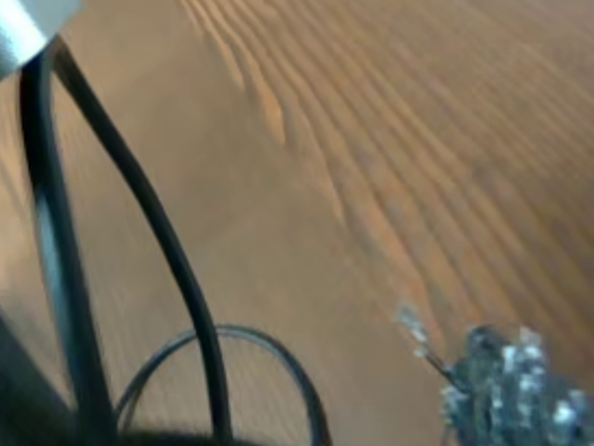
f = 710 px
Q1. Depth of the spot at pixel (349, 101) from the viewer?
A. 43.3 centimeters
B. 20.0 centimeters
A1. A. 43.3 centimeters

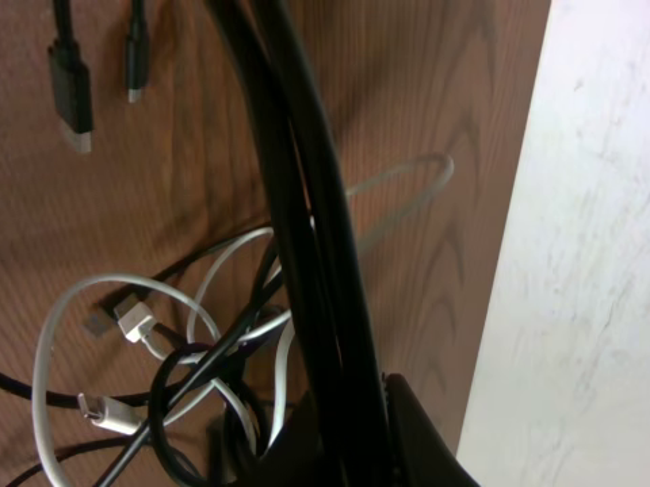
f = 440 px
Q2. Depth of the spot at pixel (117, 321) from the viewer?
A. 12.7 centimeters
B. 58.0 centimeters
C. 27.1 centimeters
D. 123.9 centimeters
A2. C. 27.1 centimeters

